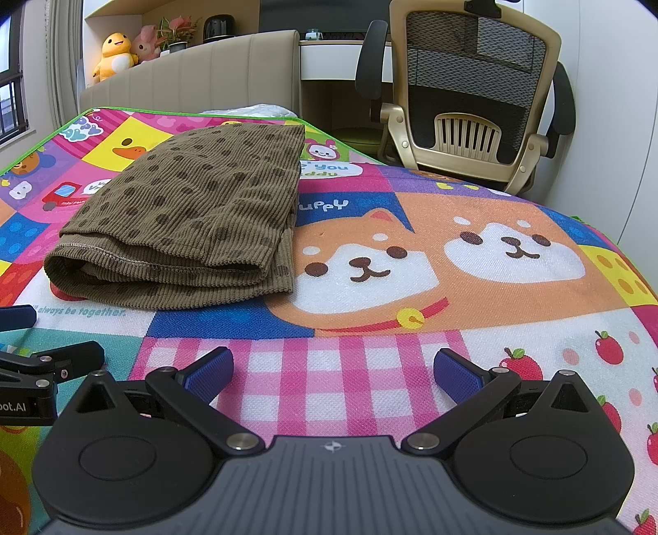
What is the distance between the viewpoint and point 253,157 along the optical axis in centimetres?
24.8

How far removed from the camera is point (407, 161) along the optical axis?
761 millimetres

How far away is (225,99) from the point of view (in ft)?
3.400

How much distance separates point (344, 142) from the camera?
1276mm

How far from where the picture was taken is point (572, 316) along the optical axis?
0.171m

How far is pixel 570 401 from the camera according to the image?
64mm

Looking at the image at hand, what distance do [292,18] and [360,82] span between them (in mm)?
891

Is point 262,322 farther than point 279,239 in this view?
No

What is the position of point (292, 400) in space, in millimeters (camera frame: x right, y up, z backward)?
(-19, -56, -132)

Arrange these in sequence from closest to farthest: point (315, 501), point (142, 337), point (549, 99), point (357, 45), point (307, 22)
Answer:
point (315, 501), point (142, 337), point (549, 99), point (357, 45), point (307, 22)

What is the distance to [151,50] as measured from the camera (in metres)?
1.222

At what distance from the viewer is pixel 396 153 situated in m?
0.789

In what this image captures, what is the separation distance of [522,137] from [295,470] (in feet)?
3.034

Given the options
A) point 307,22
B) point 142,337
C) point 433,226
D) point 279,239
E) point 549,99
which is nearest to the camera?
point 142,337

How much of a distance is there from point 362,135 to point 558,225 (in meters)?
1.207

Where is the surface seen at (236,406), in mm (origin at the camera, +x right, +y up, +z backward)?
(-45, -59, -128)

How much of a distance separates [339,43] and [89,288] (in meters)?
1.176

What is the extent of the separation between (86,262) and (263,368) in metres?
0.170

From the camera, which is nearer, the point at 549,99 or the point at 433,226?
the point at 433,226

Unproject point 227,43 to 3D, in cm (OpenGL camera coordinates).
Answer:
(-42.3, 93.9, -90.2)

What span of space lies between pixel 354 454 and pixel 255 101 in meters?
1.260

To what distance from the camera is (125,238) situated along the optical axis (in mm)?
172

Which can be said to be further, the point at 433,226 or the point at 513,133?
the point at 513,133
